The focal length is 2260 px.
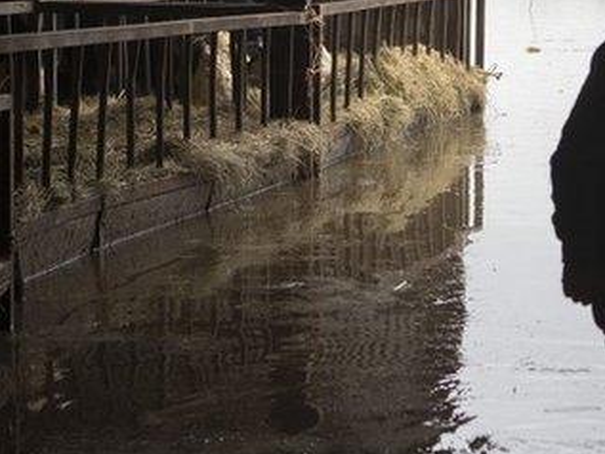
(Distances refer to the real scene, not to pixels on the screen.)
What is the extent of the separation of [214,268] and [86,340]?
6.53ft

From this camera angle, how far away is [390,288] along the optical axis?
10.8 meters

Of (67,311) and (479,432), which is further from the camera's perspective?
(67,311)

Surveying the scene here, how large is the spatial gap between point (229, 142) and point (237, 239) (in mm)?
1671

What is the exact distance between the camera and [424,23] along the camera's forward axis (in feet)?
66.6

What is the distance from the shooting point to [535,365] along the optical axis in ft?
29.5

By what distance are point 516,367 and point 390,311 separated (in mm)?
1318

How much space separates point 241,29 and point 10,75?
11.7ft

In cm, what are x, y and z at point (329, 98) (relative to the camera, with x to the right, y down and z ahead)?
(19, -93, 1626)

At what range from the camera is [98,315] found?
10053 mm

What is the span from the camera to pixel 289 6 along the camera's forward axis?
15.2 metres

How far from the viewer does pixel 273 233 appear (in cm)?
1258

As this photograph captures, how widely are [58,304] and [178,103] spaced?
20.6ft

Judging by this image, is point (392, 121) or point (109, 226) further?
point (392, 121)

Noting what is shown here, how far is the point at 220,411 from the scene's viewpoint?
26.7 feet

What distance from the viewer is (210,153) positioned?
526 inches

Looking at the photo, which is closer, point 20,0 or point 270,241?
point 270,241

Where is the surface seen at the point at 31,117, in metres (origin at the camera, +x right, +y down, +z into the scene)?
(-1.84, -0.75, 15.46)

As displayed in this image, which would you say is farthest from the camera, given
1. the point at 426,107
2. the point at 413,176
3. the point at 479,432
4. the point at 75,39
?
the point at 426,107

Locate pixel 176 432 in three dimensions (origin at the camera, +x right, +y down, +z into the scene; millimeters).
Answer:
(-433, 707, 7814)

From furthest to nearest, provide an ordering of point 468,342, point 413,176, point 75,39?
point 413,176
point 75,39
point 468,342

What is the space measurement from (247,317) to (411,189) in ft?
15.7

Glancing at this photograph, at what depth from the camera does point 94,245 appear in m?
11.8
